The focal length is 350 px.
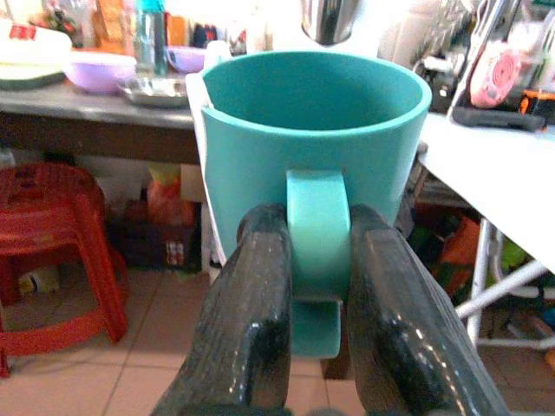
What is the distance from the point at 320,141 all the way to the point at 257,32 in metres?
1.207

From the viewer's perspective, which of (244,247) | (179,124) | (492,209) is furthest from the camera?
(179,124)

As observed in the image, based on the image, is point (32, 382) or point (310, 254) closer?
point (310, 254)

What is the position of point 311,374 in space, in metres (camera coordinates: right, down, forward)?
(0.098, 0.494, 1.013)

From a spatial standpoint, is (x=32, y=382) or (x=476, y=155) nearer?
(x=476, y=155)

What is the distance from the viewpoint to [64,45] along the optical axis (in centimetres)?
80.2

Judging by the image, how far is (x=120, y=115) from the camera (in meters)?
0.622

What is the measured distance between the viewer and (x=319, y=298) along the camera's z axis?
0.267ft

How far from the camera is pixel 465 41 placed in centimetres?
103.6

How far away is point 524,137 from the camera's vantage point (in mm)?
808

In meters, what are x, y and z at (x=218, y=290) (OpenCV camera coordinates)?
(-0.011, 0.015, 0.062)

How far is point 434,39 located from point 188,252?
111.3 cm

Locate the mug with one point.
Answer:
(316,130)

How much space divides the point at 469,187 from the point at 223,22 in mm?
993

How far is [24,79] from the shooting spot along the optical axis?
0.676 meters

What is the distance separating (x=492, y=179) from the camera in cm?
51.5

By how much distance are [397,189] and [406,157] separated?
0.038ft

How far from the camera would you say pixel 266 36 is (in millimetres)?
1182
